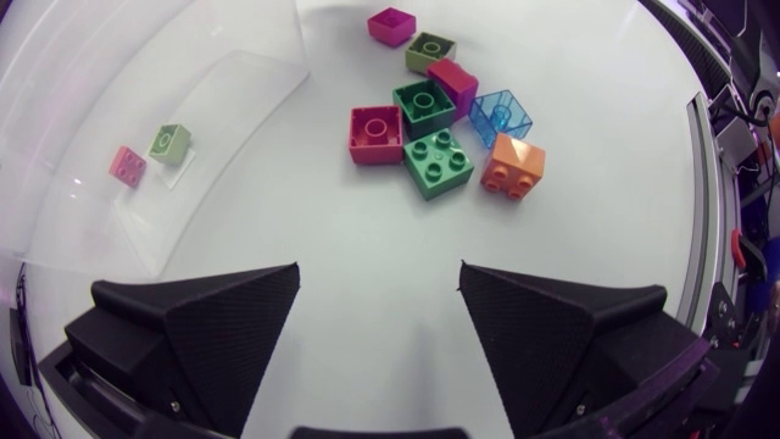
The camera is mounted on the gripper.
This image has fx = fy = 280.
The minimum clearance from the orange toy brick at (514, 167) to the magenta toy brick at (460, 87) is 3.6 cm.
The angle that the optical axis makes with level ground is 72 deg.
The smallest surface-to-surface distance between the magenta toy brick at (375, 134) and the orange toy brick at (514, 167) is 4.9 cm.
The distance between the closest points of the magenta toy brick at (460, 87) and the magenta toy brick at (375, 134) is 3.1 cm.
